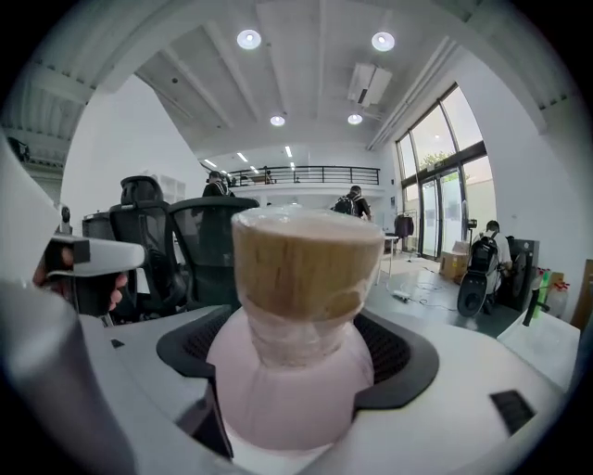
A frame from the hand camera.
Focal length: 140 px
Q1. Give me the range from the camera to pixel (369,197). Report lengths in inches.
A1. Its depth is about 190.5 in.

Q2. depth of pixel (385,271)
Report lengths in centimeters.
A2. That's 241.1 cm.

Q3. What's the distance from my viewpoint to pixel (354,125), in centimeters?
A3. About 421.5 cm from the camera.

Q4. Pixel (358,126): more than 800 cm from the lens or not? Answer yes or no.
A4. No.

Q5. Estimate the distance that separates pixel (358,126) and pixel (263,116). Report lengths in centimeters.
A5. Somewhere around 354.2 cm.

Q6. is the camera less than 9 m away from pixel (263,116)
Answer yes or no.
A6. Yes.

